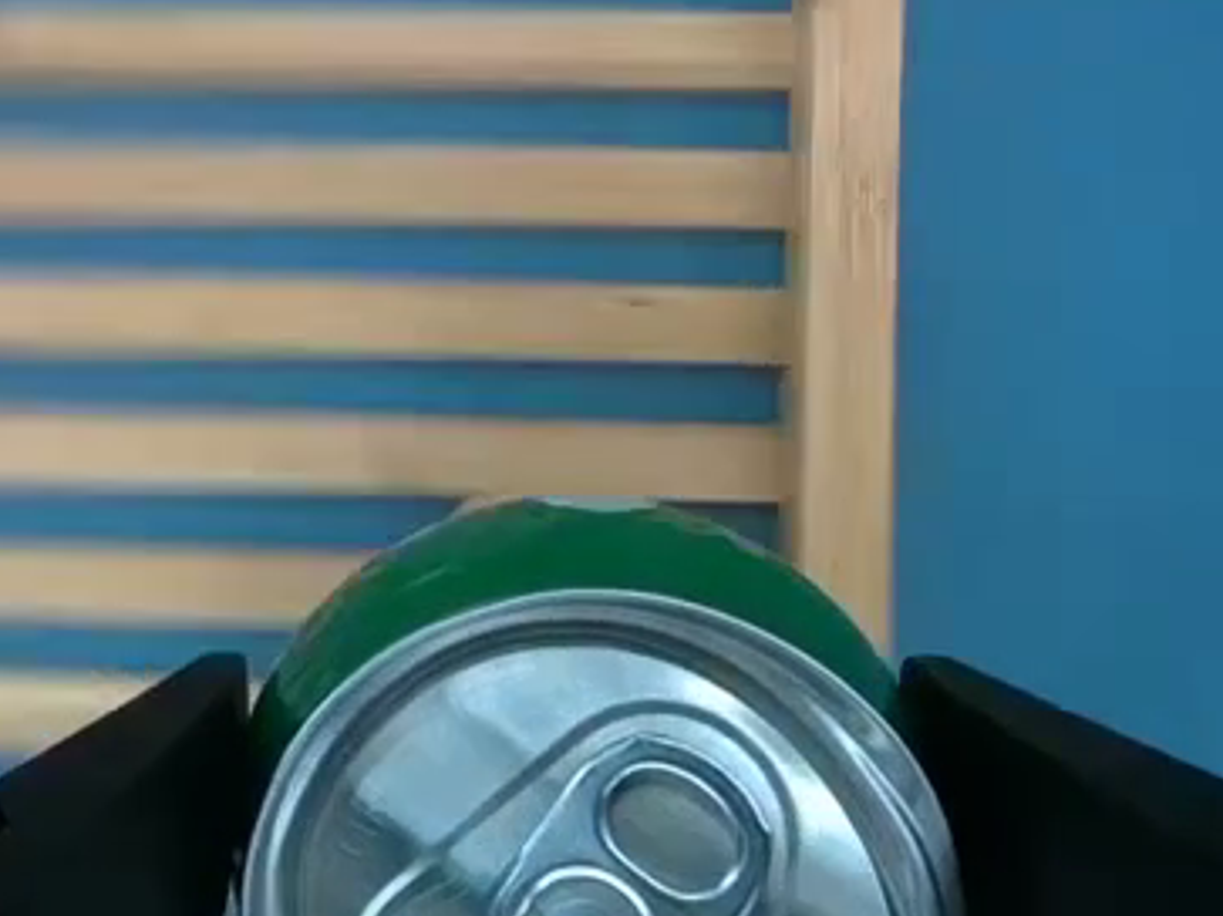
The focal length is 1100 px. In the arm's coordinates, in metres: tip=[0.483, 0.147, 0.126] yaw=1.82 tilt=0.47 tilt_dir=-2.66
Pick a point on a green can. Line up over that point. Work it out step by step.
Green can: at (604, 863)
Going straight down, the gripper lands at: (579, 711)
Error right in the picture: about 0.002 m
Error up in the picture: about -0.012 m
Picture right, in the arm's axes = (cos(yaw), sin(yaw)) = (cos(1.82), sin(1.82)) = (-0.247, 0.969)
Picture up, in the arm's axes = (-sin(yaw), cos(yaw)) = (-0.969, -0.247)
Move = error right * picture right + error up * picture up = 0.002 * (-0.247, 0.969) + (-0.012) * (-0.969, -0.247) = (0.011, 0.005) m
Target = tip + move = (0.483, 0.147) + (0.011, 0.005) = (0.494, 0.152) m
Distance to move = sqrt(0.011^2 + 0.005^2) = 0.012 m
Lined up before moving (within 0.02 m)? 0.012 < 0.02, so yes
